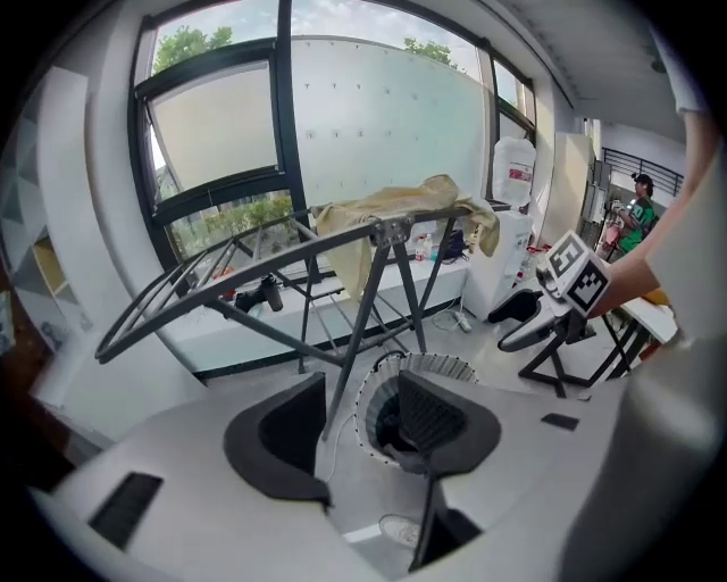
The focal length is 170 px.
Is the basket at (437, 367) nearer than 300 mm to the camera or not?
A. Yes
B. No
B.
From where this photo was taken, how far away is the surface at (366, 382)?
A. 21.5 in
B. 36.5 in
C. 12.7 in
A.
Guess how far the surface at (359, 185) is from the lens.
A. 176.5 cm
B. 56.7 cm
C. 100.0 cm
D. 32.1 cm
C.
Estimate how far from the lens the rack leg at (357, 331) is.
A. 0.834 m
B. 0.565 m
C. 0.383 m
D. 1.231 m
C.
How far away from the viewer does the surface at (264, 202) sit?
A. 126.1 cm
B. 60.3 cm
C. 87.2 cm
C.
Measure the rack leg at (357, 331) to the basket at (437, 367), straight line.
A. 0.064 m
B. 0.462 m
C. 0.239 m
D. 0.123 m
B.
